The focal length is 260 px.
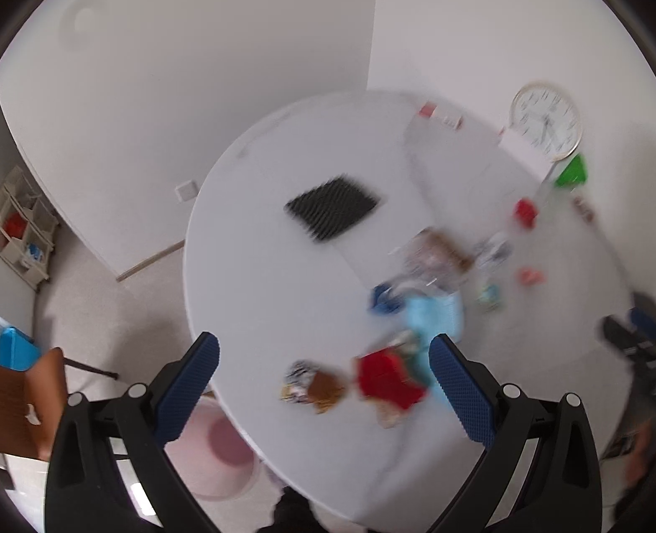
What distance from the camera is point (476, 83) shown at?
65.1 cm

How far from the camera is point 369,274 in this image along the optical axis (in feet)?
1.187

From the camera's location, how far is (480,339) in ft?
1.013

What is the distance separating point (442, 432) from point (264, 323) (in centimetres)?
26.6

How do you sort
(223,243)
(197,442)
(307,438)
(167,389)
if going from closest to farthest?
(167,389)
(307,438)
(223,243)
(197,442)

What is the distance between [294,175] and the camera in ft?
1.559

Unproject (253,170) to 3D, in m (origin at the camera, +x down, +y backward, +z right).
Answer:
(-0.195, -0.485, -0.152)

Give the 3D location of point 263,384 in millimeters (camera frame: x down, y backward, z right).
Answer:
(140, -275, -76)

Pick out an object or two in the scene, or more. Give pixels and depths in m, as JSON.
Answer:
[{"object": "brown wrapper", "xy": [313, 386], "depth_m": 0.258}, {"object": "pink bin", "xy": [221, 451], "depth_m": 0.523}, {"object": "red wrapper", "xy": [389, 378], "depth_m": 0.248}]

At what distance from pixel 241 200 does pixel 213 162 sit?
0.831m

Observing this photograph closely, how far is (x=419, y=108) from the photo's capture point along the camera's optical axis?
0.705 metres

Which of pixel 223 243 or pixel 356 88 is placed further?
pixel 356 88

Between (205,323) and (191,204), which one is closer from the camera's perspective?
(205,323)

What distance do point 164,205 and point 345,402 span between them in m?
1.245

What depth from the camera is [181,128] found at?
836 mm

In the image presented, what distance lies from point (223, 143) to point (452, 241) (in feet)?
3.486

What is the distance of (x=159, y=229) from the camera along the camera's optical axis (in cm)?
115.5

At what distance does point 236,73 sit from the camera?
0.778 m
